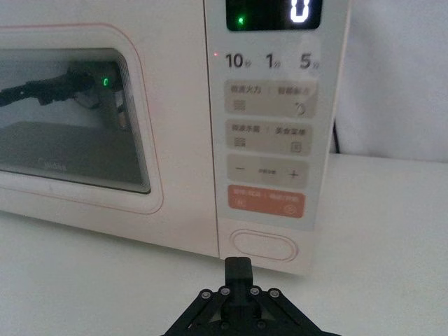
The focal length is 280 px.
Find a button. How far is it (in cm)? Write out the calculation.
Pixel: (259, 245)
Edges: (229, 240), (298, 250)
Size in the image = √((298 − 229)² + (250 − 240)²) = 70 px
True size ≈ 5.9 cm
Depth = focal length × true size / size in the image = 280 × 5.9 / 70 = 23.6 cm
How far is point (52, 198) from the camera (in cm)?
29.1
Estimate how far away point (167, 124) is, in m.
0.206
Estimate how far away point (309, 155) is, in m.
0.184
